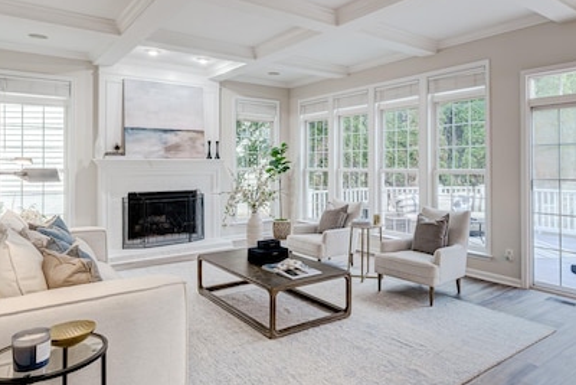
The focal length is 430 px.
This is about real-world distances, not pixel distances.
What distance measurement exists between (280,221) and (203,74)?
8.95 ft

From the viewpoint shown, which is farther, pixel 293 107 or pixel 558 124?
pixel 293 107

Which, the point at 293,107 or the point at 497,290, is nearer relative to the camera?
the point at 497,290

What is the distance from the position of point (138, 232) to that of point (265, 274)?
3.19 meters

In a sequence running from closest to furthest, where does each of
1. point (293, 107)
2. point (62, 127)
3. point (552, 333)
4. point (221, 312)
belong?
point (552, 333)
point (221, 312)
point (62, 127)
point (293, 107)

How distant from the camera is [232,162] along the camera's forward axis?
709 cm

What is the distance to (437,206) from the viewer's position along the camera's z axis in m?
5.25

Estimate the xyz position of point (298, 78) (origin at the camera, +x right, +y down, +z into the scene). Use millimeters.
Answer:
(194, -1905, 7052)

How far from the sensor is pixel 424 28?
4.46m

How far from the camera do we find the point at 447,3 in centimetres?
376

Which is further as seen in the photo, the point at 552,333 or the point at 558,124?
the point at 558,124

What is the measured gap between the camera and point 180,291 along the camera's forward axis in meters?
2.32

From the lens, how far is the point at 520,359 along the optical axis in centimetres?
284

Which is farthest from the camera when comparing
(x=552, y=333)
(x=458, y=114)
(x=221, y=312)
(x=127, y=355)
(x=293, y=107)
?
(x=293, y=107)

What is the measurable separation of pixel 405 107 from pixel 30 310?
4768mm

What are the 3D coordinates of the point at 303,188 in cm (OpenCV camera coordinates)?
(29, -9, 757)

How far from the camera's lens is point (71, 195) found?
5.90 meters

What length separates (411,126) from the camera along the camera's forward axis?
557cm

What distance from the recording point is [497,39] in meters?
4.34

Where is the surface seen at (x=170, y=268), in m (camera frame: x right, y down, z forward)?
(-1.41, 0.91, 5.58)

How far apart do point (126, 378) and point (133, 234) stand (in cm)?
423

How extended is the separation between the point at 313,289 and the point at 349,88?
3189 millimetres

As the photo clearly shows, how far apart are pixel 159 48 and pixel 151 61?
942 millimetres
